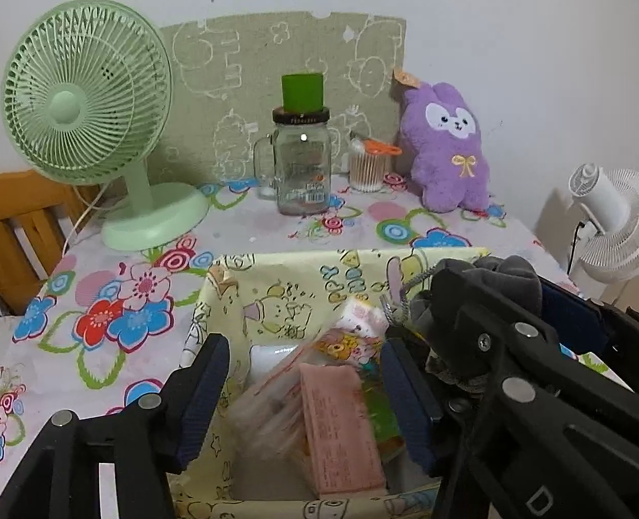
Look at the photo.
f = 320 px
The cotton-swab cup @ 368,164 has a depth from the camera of 45.3 centimeters.
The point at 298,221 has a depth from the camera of 41.2 centimeters.
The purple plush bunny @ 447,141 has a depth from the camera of 40.8 centimeters.
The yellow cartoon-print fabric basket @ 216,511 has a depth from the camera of 8.1 centimeters.
